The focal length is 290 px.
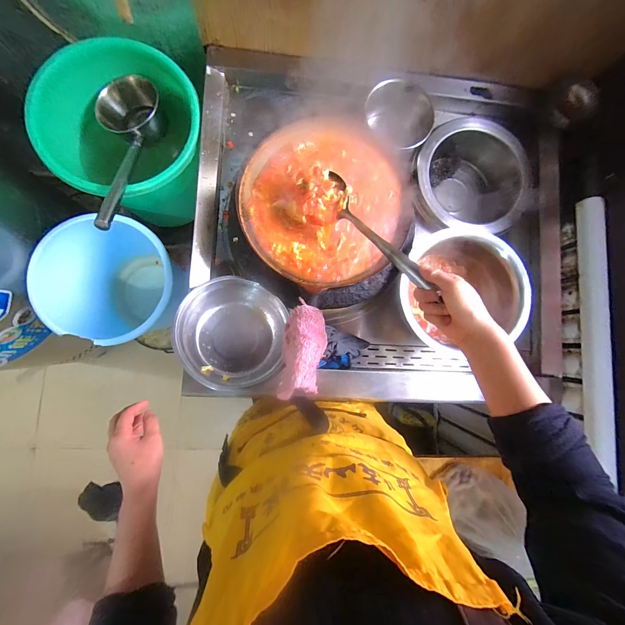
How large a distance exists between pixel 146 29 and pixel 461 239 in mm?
861

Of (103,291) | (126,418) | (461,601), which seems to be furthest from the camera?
(103,291)

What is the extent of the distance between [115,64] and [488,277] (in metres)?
1.001

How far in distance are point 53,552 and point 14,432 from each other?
26.20 inches

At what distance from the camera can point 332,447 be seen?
334 millimetres

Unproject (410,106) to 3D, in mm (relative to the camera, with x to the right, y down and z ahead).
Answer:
(221, -465, 650)

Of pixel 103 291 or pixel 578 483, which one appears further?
pixel 103 291

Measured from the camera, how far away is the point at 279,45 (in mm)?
677

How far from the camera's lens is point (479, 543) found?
1.983 feet

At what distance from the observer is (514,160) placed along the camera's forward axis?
70.1cm

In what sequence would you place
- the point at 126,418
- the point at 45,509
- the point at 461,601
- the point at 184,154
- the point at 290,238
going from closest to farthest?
the point at 461,601 < the point at 126,418 < the point at 290,238 < the point at 184,154 < the point at 45,509

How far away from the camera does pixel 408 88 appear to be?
2.094ft

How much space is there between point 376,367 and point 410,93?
0.631m

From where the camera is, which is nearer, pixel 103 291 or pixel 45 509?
pixel 103 291

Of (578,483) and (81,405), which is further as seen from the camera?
(81,405)

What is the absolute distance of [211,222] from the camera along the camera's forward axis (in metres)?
0.656

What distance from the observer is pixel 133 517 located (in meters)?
0.363

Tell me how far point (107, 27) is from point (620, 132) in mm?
1195

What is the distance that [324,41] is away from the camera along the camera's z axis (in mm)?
667

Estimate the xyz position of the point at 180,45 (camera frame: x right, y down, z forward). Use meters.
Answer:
(-0.311, -0.630, 0.680)

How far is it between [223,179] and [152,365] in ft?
3.695

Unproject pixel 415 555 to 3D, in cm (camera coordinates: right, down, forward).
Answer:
(7.2, 17.0, 20.1)

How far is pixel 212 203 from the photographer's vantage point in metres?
0.661
